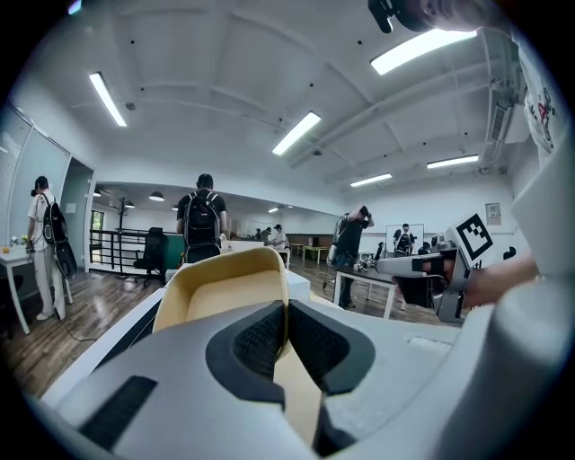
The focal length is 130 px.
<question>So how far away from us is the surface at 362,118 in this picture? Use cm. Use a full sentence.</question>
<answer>The z-distance from the camera to the surface at 362,118 is 207.3 centimetres.</answer>
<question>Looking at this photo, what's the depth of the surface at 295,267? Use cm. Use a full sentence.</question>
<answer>From the viewpoint of this photo, the surface at 295,267 is 554.5 centimetres away.</answer>
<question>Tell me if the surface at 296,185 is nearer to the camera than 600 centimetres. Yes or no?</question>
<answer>yes</answer>
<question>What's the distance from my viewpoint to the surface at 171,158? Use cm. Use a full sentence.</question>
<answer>Seen from the camera, the surface at 171,158 lies at a depth of 251.0 centimetres.</answer>
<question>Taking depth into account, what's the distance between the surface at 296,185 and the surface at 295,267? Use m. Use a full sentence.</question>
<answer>The actual distance between the surface at 296,185 and the surface at 295,267 is close to 3.243 metres.</answer>
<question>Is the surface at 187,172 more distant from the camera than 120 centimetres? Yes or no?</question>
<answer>yes</answer>
